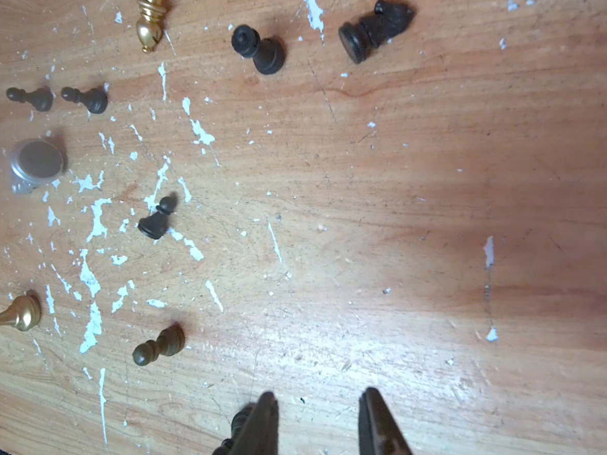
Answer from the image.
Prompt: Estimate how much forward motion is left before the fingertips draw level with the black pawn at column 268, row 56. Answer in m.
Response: 0.125m

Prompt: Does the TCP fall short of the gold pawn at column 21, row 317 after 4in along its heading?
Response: yes

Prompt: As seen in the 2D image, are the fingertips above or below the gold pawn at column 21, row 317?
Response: below

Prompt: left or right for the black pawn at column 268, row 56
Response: left

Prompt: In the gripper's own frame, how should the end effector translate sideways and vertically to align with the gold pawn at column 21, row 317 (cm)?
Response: 22.6cm left, 9.3cm down

